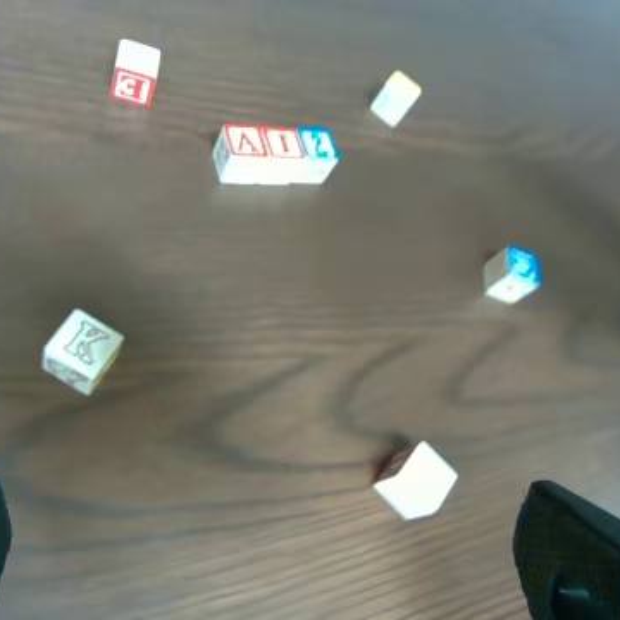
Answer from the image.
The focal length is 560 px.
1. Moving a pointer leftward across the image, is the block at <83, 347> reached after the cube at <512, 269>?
Yes.
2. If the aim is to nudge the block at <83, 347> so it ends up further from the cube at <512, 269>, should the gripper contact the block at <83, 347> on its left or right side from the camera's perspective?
Right.
